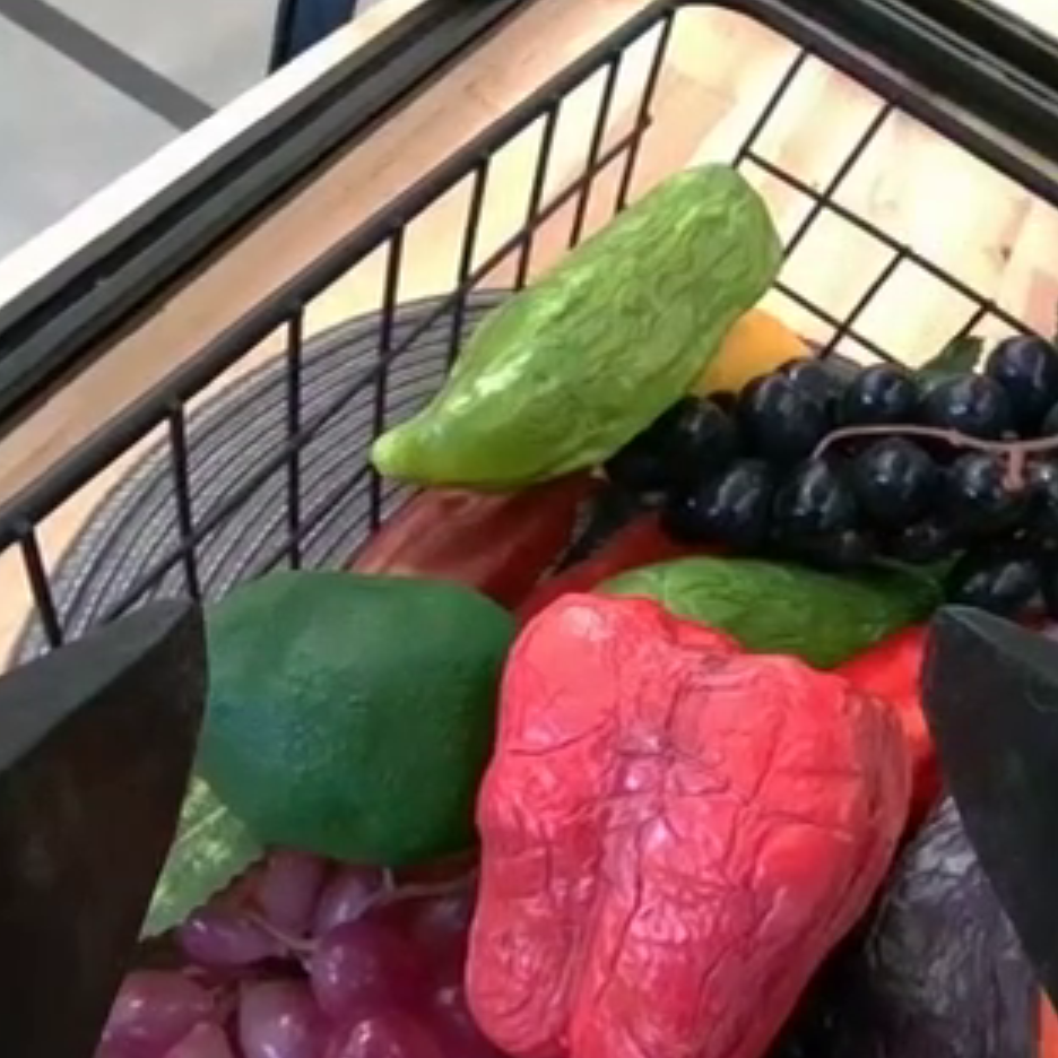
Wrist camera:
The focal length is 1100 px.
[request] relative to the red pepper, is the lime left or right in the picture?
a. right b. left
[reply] b. left
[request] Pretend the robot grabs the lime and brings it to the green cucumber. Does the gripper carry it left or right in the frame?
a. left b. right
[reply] b. right
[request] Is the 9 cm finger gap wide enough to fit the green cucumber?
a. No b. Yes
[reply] b. Yes
